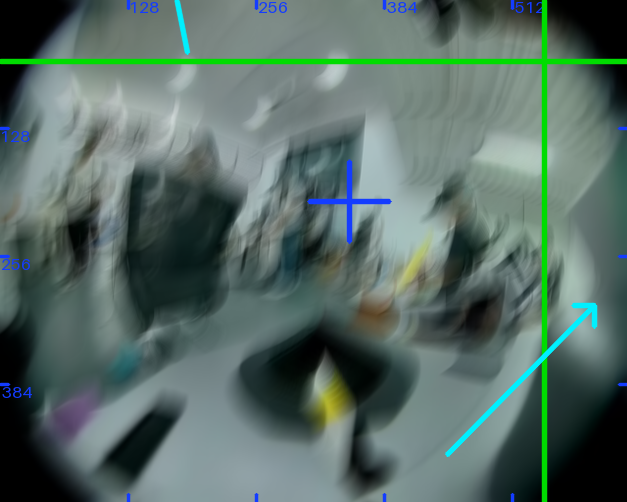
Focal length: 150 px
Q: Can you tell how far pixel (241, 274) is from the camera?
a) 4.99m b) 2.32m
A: b)
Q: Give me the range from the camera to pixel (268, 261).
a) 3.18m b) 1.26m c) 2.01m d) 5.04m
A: c)
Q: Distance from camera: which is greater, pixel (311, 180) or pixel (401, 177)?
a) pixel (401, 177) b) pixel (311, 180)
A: b)
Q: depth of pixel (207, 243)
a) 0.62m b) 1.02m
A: a)
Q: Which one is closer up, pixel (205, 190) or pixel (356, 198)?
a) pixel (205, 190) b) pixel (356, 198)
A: a)
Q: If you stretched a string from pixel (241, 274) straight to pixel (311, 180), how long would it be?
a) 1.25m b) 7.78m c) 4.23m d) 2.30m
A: c)
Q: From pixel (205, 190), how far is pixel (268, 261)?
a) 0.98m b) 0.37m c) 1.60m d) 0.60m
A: c)
